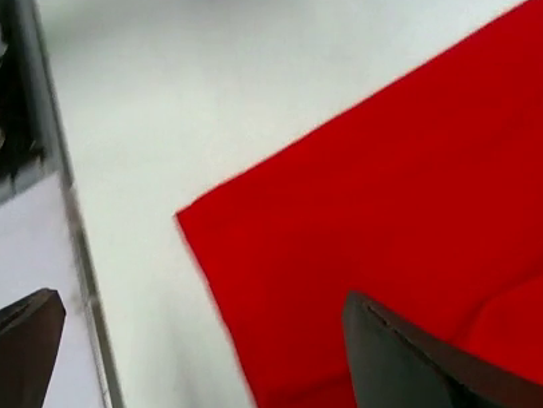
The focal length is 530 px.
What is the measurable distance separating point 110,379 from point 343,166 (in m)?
0.185

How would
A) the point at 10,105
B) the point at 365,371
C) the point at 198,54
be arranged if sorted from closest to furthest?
the point at 365,371 < the point at 198,54 < the point at 10,105

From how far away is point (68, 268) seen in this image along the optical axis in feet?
1.083

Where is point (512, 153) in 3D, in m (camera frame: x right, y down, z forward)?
(0.109, -0.023, 0.250)

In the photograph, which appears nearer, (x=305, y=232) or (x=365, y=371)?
(x=365, y=371)

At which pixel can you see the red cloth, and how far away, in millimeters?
(438, 222), 255 millimeters

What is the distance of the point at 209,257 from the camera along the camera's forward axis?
11.65 inches

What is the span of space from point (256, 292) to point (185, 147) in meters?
0.102

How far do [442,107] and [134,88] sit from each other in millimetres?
194

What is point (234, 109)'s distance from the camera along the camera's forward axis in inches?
12.42

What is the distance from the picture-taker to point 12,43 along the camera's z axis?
39.5 cm

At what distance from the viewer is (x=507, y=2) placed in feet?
0.893

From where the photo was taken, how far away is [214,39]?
0.333 meters

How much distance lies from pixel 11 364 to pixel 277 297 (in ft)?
0.588

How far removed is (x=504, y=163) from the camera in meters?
0.250

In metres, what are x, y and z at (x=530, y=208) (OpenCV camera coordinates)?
(0.114, 0.002, 0.242)

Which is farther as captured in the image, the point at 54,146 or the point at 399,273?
the point at 54,146

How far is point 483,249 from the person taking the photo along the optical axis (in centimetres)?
24.5
